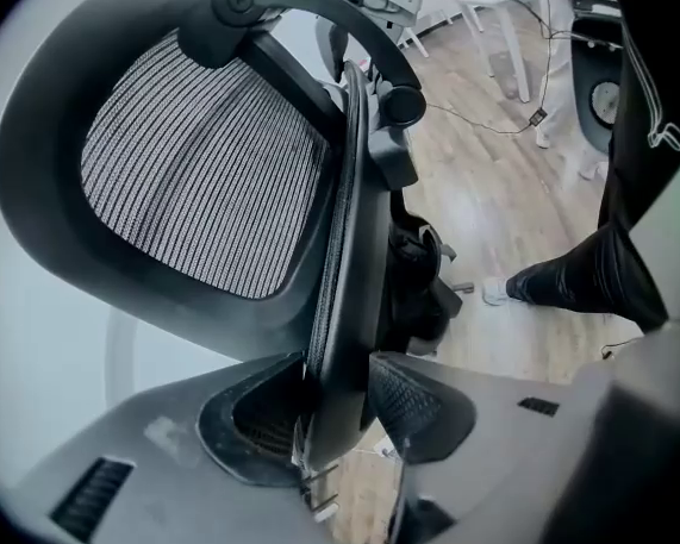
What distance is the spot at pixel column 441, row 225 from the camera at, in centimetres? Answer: Its depth is about 98.3 cm.
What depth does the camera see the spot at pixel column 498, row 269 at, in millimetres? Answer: The depth is 727 mm.
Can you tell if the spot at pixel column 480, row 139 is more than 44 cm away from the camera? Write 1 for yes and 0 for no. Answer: 1
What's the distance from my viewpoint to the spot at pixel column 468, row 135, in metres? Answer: Roughly 0.891 m from the viewpoint.
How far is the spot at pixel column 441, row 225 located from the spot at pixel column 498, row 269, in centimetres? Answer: Straight line: 40.6 cm.
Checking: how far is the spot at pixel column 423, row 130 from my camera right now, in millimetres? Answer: About 1155 mm.
